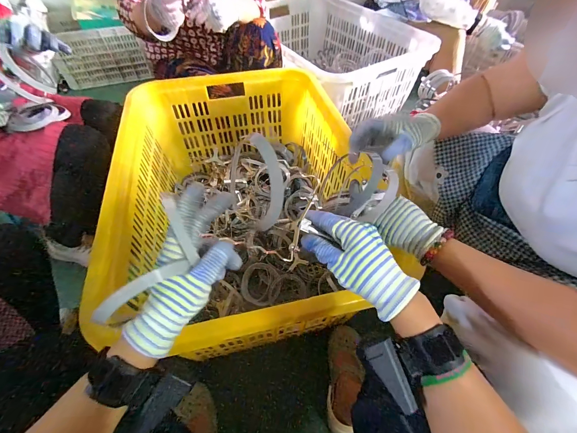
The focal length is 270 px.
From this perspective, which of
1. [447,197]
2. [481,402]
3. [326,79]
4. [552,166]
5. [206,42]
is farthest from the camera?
[206,42]

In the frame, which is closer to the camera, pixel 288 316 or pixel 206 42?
pixel 288 316

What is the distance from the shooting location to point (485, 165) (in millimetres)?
576

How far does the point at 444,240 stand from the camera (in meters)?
0.375

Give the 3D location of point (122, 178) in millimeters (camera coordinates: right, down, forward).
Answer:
(-375, -86, 608)

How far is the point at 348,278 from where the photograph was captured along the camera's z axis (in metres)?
0.282

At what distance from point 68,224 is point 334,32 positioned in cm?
161.5

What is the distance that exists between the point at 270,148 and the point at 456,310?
0.871 metres

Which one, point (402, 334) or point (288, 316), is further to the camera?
point (288, 316)

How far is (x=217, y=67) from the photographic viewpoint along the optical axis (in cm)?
113.6

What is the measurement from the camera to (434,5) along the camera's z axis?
1.129 metres

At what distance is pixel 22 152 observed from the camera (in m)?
0.669

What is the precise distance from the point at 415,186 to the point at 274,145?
60.3 cm

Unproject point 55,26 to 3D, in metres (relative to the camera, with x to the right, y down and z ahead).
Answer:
(-1.430, -1.168, 1.653)

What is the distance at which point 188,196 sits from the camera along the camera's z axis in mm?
279

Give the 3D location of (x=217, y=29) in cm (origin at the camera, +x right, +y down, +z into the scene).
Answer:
(-22.1, -58.3, 83.8)

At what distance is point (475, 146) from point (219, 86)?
2.680 ft

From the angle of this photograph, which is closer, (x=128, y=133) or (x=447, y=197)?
(x=447, y=197)

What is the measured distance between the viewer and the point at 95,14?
1499mm

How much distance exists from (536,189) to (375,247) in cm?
35.2

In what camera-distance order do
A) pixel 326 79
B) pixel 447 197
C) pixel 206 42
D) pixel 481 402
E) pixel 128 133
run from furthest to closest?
pixel 206 42 → pixel 326 79 → pixel 128 133 → pixel 447 197 → pixel 481 402

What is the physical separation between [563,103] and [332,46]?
145.4 cm

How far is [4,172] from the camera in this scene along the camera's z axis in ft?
2.286
